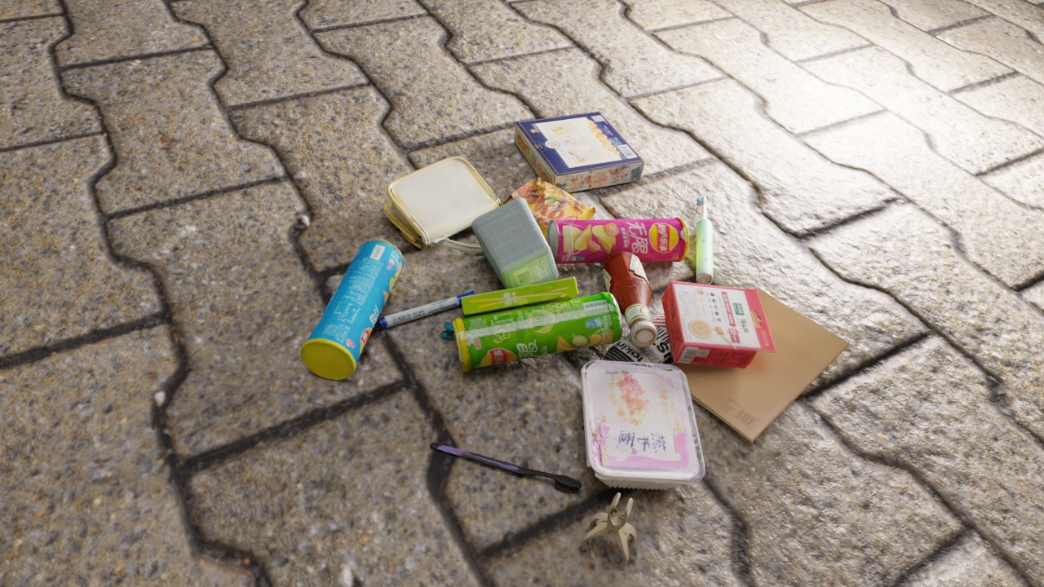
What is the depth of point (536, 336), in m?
0.955
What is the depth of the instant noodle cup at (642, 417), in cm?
91.4
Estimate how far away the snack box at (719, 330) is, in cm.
101.1
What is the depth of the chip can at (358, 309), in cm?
101.3
